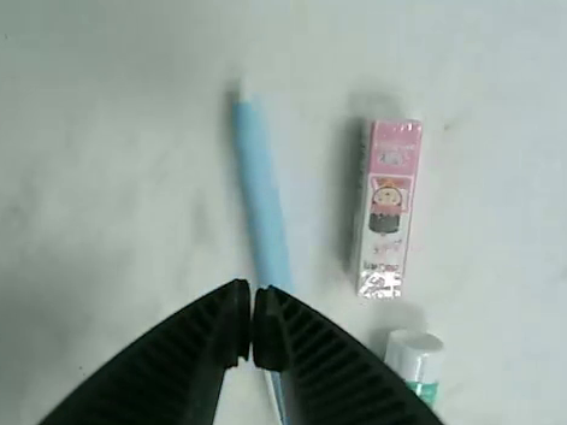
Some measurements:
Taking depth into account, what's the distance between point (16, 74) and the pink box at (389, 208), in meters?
0.150 m
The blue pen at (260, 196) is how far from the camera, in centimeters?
21.2 cm
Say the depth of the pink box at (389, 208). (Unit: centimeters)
21.4 cm
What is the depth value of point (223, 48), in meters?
0.204 m
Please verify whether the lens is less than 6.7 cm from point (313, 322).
No
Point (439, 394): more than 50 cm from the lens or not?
No
